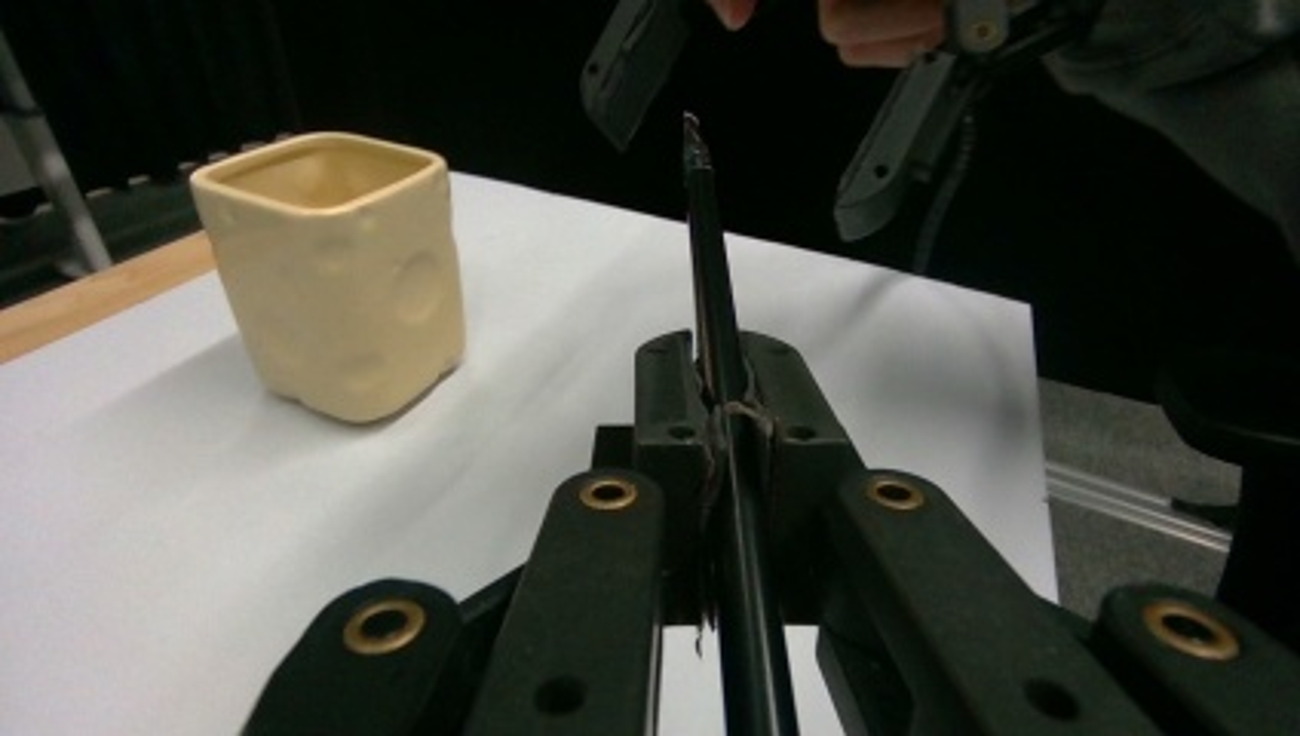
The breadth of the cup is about 10.0cm.
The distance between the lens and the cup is 26.5cm.
